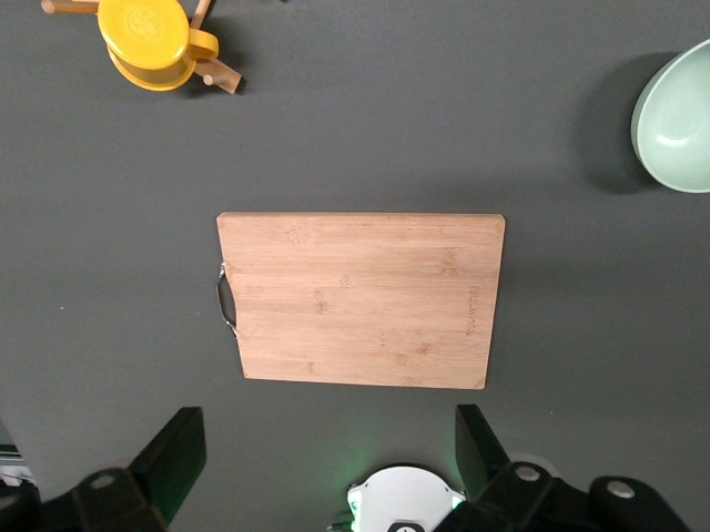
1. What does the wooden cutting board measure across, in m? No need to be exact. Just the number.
0.32
